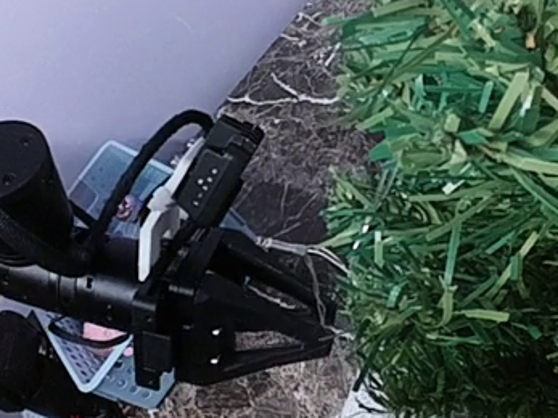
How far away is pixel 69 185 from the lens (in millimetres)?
685

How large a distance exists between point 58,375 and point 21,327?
0.063 metres

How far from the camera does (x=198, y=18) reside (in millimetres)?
718

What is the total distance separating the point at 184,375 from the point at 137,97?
0.488m

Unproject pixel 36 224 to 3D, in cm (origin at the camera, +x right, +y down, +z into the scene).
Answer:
(-12.2, 0.9, 25.9)

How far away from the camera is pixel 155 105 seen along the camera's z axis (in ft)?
2.372

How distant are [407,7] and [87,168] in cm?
61.5

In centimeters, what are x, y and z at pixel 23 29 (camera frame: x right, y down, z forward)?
(-30.8, -21.1, 58.9)

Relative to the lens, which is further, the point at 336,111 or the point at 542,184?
the point at 336,111

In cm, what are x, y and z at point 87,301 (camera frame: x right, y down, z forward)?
(-10.7, 5.3, 29.5)

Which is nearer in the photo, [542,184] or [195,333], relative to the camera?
[542,184]

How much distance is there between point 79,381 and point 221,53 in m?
0.496

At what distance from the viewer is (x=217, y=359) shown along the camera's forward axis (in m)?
0.302

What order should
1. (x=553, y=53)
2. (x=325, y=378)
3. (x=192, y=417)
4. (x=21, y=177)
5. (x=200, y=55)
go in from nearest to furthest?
1. (x=553, y=53)
2. (x=21, y=177)
3. (x=325, y=378)
4. (x=192, y=417)
5. (x=200, y=55)

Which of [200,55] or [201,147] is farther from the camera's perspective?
[200,55]

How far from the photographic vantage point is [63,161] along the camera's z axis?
0.671 meters

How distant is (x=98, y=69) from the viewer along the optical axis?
2.168 ft

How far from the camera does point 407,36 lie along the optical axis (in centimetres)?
11.3

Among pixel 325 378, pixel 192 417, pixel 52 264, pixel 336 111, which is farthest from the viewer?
pixel 336 111

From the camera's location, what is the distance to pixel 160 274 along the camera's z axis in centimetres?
27.8

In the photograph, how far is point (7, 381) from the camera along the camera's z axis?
45.3cm

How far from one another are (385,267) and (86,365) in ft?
1.350

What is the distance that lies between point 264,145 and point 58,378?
336 mm
